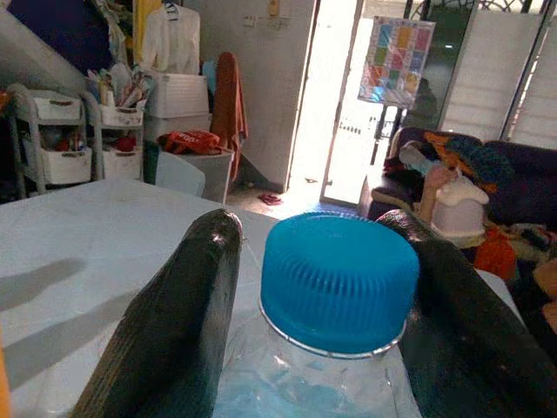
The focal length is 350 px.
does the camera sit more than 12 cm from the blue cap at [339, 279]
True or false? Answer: false
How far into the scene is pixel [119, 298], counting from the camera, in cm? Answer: about 37.5 cm
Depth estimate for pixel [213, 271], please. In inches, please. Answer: about 2.7 in
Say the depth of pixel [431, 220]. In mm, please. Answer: about 1287 mm
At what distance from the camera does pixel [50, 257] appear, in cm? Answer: about 43.4 cm
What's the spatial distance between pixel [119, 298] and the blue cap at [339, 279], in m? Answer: about 0.372 m
